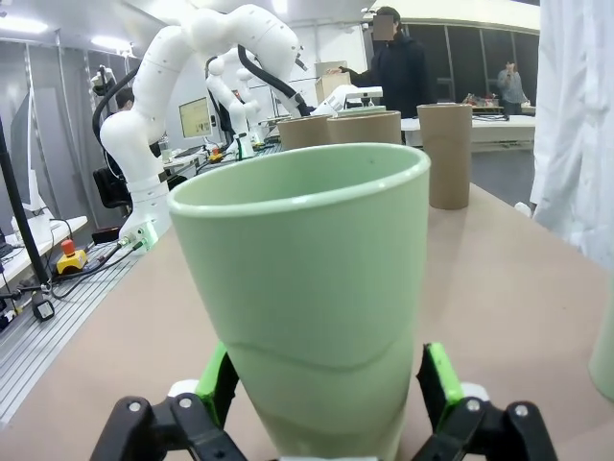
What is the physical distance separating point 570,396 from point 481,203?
402mm

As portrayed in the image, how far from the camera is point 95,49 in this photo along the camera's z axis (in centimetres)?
377.5

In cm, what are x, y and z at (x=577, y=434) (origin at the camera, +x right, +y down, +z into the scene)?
(16.2, 11.8, 13.8)

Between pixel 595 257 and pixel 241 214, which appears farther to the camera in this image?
pixel 595 257

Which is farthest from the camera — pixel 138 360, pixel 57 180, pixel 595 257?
pixel 57 180

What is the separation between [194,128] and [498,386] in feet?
11.392

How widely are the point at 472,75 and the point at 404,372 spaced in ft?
22.073

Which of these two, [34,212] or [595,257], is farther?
[34,212]

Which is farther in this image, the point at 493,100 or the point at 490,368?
the point at 493,100

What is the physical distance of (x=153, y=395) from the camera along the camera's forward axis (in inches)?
9.38

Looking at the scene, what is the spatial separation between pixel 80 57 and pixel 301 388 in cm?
520.7

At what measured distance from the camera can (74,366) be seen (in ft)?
0.908

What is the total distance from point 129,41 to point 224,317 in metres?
5.789

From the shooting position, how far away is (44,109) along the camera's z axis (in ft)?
9.549

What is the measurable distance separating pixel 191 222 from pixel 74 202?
4496 millimetres

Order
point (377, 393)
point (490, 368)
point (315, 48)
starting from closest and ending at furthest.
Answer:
point (377, 393) < point (490, 368) < point (315, 48)

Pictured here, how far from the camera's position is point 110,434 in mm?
70

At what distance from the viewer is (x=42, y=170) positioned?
116.01 inches

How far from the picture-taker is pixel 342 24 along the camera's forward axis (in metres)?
5.200

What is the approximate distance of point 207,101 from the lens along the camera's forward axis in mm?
3046

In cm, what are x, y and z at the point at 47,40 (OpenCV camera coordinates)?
(-298.0, -226.5, 269.1)

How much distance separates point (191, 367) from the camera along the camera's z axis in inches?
10.56

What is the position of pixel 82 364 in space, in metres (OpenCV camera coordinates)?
(-0.224, 0.125, 0.279)
